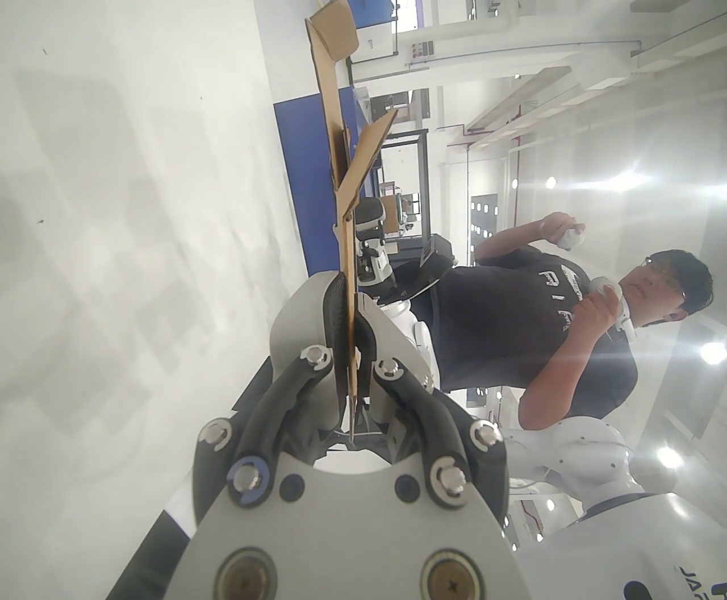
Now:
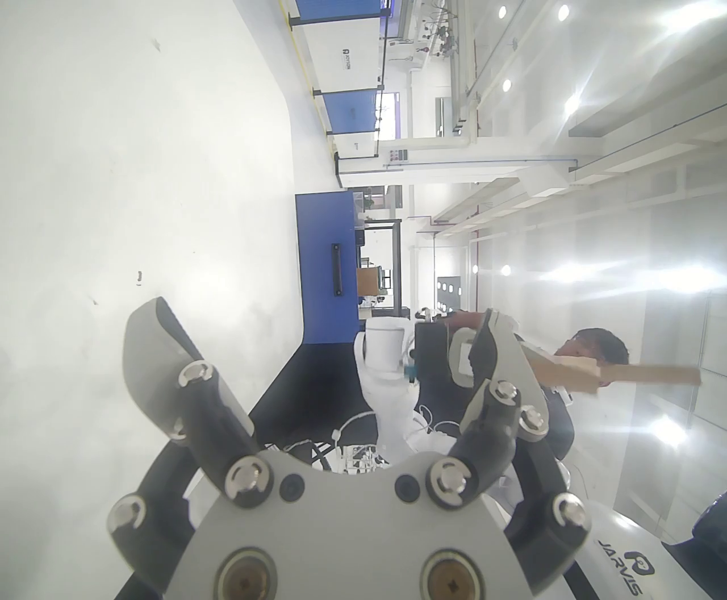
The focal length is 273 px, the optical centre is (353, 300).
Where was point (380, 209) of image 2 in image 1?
[404, 122]
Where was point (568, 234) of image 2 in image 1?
[626, 135]
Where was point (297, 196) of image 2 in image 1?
[277, 106]
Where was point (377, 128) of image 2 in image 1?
[394, 17]
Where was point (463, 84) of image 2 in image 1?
out of view
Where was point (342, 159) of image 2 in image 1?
[355, 63]
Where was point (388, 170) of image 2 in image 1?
[411, 71]
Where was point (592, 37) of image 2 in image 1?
out of view
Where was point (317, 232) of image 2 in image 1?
[310, 155]
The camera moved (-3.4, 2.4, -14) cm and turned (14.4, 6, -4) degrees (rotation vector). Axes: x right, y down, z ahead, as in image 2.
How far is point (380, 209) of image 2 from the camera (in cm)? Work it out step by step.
Same point in image 1: (404, 122)
Lens distortion: small
With the camera's turn undone = (404, 122) rotated by (-14.4, -6, 4) degrees = (379, 212)
Disparity in y = 212 − 209 = 3 px, too small to triangulate
Depth by eye ≈ 723.9 cm
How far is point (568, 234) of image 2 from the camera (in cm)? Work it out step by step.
Same point in image 1: (626, 135)
Lens distortion: too large to triangulate
Depth by eye ≈ 547.0 cm
